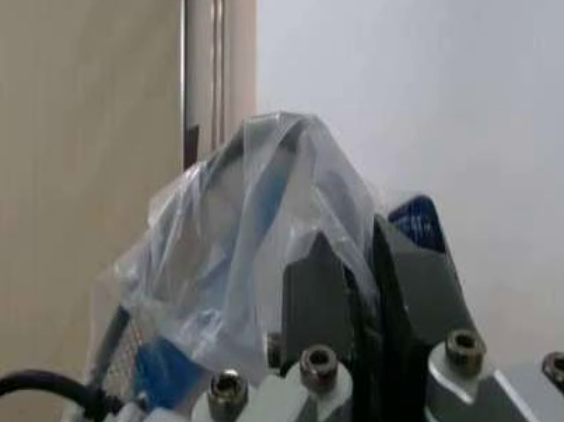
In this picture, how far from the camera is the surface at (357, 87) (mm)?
694 mm.

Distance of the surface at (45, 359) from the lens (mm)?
1934 mm.

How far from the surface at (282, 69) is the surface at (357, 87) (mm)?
216 mm.

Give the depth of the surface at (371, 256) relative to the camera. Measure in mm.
132 mm.

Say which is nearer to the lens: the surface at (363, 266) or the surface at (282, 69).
The surface at (363, 266).

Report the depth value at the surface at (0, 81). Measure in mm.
1862 mm.

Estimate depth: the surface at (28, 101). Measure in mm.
1900 mm.

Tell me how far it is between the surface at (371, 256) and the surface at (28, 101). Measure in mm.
2084 mm.

